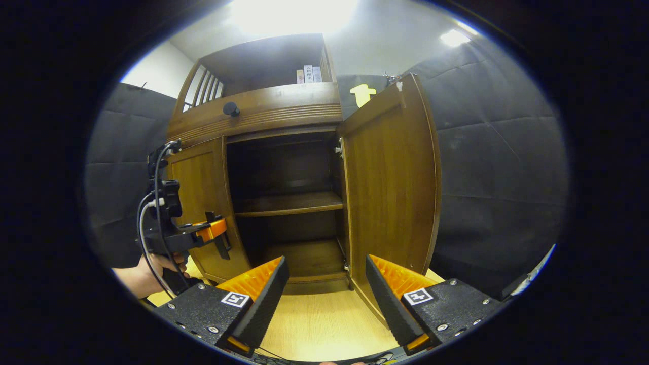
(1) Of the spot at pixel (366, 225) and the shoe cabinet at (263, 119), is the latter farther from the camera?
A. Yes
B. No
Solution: A. Yes
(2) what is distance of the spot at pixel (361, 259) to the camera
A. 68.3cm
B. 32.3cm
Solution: B. 32.3cm
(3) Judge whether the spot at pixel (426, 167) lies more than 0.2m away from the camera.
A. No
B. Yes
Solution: A. No
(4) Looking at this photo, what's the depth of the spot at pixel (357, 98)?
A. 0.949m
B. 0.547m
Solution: A. 0.949m
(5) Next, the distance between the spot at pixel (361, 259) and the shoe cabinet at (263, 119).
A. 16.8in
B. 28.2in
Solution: A. 16.8in
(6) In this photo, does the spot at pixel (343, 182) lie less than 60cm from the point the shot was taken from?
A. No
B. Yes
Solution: B. Yes
